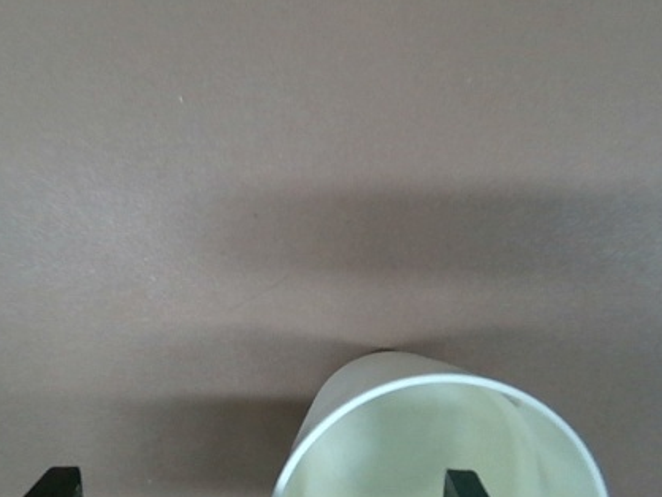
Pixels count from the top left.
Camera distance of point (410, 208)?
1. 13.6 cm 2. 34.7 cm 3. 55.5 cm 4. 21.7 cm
4.
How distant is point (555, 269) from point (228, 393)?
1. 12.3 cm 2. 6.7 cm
1.
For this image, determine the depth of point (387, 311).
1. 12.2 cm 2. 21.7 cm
2.
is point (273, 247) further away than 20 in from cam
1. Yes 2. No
2.
